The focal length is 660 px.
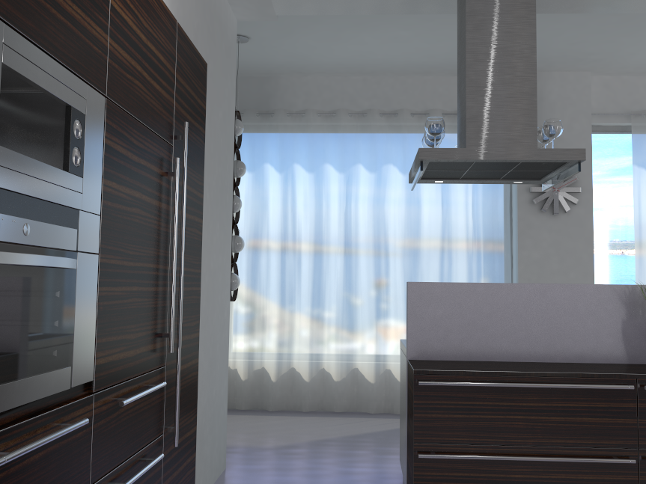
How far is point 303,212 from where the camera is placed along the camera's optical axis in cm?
687

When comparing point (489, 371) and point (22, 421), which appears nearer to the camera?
point (22, 421)

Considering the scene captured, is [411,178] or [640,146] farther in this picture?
[640,146]

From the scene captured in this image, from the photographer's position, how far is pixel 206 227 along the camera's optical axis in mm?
3989

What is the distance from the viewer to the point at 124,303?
8.14ft

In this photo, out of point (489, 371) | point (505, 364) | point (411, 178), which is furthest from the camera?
point (411, 178)

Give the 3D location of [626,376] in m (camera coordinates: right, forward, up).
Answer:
(1.50, 3.27, -0.67)

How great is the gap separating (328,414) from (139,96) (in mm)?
4721

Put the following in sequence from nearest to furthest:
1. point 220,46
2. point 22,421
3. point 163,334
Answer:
point 22,421 < point 163,334 < point 220,46

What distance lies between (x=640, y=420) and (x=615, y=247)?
13.1 feet

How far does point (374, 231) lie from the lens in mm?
6795

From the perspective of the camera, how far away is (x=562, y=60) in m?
6.41

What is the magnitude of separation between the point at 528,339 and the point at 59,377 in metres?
2.66

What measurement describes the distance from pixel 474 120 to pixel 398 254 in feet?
9.69

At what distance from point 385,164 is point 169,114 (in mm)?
4104

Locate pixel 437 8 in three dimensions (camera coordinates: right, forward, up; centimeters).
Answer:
(79, 458, 162)

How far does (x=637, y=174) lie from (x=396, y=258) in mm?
2604

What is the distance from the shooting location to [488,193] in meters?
6.78

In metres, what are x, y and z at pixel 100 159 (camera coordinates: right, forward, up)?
(-0.75, 2.24, 0.28)

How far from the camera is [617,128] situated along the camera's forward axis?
691 cm

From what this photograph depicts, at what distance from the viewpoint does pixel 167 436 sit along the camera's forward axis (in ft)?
9.97

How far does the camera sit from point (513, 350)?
149 inches

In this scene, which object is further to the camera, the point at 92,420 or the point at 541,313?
the point at 541,313
